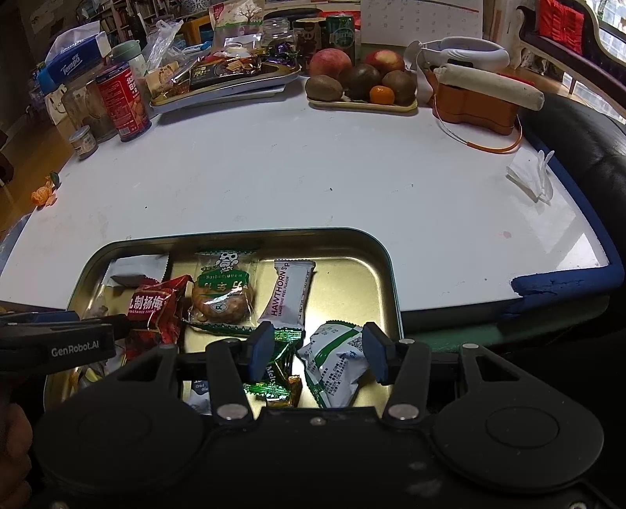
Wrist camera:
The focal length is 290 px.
Query: What's the z-distance of pixel 335,325 from the camera? Answer in meters.
Result: 0.204
Query: Estimate depth: pixel 405,236. Answer in meters.
Result: 0.278
Query: For this image, determine the depth of pixel 138,93. Answer in meters.
Result: 0.419
Query: At what distance from the camera does pixel 370,266 appear? Answer in meters.
Result: 0.248
Query: For this image, is the camera closer to pixel 351,223 or not, when compared with pixel 470,160? Yes or no?
Result: Yes
Query: Pixel 121,215 — depth? Answer in meters.
Result: 0.326
